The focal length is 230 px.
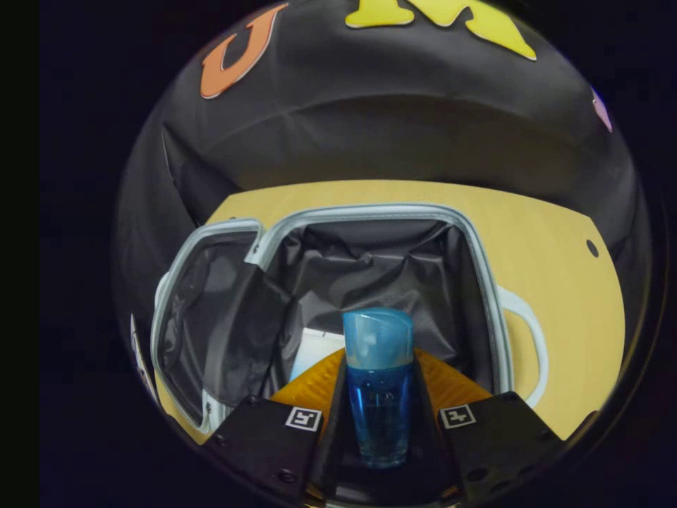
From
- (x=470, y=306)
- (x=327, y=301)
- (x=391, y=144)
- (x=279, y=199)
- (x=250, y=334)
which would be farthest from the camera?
(x=279, y=199)

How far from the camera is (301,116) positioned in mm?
373

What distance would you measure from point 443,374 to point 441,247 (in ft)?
0.591

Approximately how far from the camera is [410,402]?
0.292 ft

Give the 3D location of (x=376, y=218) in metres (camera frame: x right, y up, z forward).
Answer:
(0.042, 0.045, 0.241)

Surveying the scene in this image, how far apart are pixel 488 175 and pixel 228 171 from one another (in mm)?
706

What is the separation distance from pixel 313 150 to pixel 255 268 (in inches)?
13.98

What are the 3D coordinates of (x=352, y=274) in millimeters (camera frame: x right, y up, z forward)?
(16, -27, 261)

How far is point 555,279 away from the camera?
217mm

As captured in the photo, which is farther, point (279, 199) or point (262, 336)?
point (279, 199)

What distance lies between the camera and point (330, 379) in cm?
9.8

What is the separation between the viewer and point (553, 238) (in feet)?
0.873

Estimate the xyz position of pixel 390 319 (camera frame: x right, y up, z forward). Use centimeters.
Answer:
(2.6, -3.9, 10.8)

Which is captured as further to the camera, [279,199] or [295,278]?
[279,199]

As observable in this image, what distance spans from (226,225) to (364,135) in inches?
12.27

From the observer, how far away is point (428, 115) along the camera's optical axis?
28.6cm

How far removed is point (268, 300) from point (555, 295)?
39.2cm

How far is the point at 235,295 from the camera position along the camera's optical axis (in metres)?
0.205

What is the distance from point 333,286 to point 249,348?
0.124 m

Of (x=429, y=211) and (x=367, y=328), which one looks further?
(x=429, y=211)

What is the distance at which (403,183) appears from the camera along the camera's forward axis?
1.456 ft

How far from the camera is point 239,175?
0.586m

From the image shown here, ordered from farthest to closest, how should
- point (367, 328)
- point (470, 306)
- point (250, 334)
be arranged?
point (250, 334)
point (470, 306)
point (367, 328)
